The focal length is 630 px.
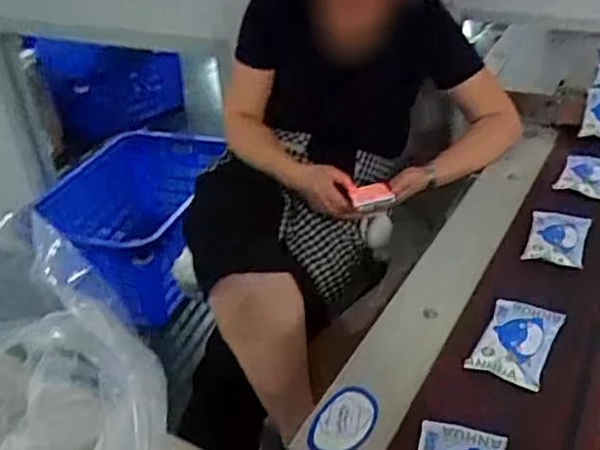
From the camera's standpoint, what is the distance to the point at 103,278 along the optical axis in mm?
1825

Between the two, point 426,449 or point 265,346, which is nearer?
point 426,449

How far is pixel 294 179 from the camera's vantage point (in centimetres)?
121.4

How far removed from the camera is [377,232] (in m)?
1.259

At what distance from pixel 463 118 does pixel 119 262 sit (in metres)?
1.029

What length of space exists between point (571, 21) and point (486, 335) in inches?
34.30

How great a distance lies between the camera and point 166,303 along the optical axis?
76.43 inches

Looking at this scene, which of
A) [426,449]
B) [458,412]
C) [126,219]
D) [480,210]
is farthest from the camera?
[126,219]

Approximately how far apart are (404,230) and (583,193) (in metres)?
0.355

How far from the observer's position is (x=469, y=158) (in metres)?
1.204

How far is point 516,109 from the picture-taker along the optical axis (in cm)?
122.9

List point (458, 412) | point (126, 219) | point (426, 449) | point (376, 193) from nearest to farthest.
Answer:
point (426, 449), point (458, 412), point (376, 193), point (126, 219)

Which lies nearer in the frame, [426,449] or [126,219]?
[426,449]

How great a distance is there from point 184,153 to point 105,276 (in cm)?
65.9

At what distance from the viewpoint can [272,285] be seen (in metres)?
1.038

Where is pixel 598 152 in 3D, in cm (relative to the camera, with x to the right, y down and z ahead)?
(55.8, -13.6, 115.4)

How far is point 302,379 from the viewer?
3.772 ft

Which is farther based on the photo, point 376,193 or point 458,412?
point 376,193

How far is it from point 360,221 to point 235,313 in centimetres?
32.8

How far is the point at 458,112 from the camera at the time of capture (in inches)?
53.28

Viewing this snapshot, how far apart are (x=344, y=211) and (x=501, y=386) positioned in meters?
0.532

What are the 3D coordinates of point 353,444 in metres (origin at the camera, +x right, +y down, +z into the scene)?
(0.058, 0.239, 0.686)

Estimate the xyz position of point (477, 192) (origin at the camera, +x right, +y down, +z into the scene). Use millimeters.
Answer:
(304, -56, 1066)
